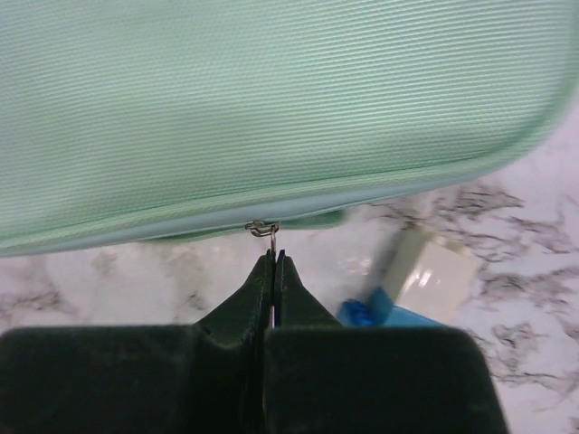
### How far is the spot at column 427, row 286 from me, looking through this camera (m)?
About 0.185 meters.

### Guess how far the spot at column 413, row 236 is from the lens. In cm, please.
20.0 centimeters.

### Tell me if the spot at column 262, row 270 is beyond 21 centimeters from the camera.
Nope

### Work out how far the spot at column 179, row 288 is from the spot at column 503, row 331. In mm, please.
approx 206 millimeters

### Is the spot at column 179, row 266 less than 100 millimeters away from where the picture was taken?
Nope

